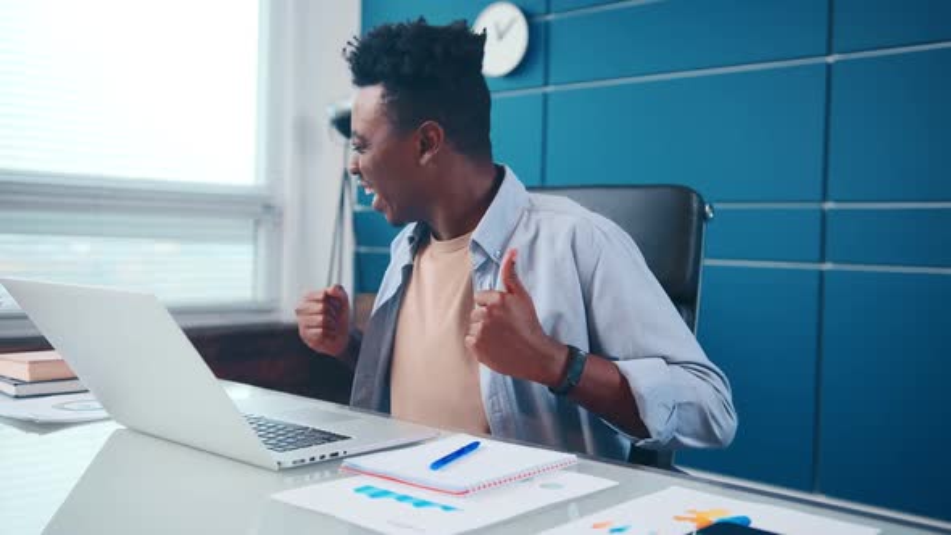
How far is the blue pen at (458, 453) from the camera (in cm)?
95.5
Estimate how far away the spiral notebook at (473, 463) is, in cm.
92.9
